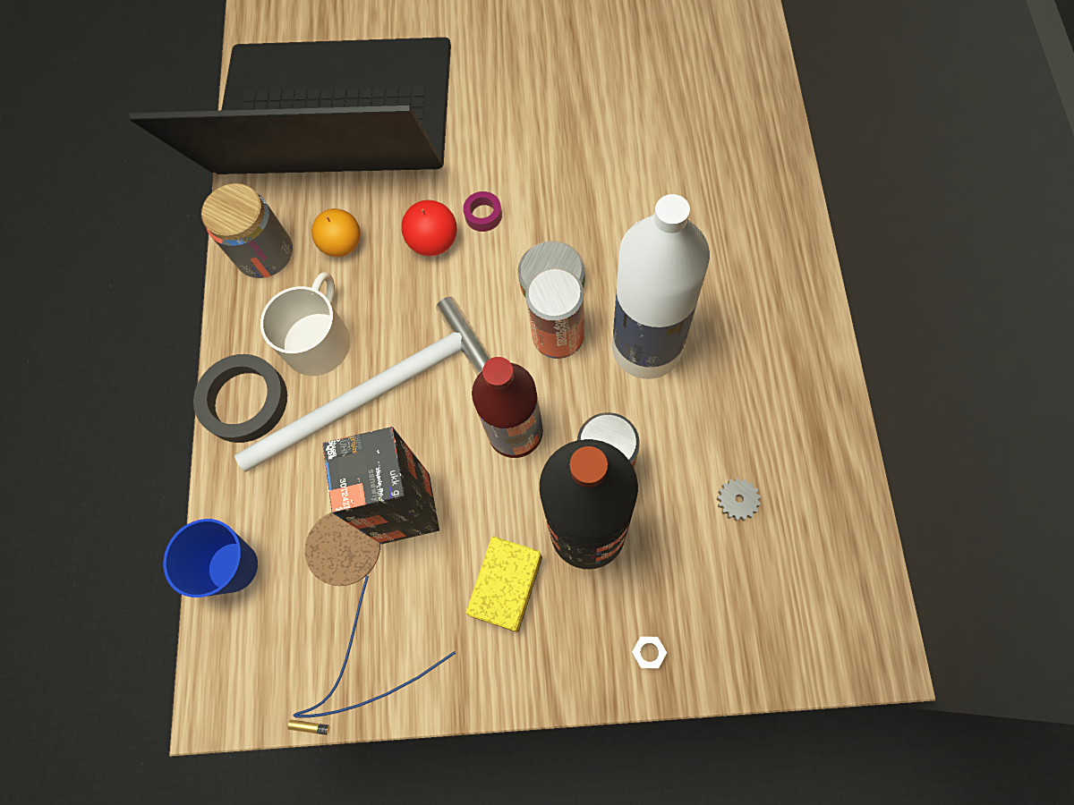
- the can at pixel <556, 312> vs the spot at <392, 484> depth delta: 12.8 centimeters
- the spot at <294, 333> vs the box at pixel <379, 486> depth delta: 27.0 centimeters
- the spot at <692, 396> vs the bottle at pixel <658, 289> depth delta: 21.1 centimeters
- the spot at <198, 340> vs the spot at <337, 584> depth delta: 87.3 centimeters
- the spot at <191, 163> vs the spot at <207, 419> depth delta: 97.7 centimeters
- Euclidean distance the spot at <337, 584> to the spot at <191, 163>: 144.6 centimeters
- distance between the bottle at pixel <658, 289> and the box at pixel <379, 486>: 32.6 centimeters
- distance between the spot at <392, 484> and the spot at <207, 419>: 34.8 centimeters
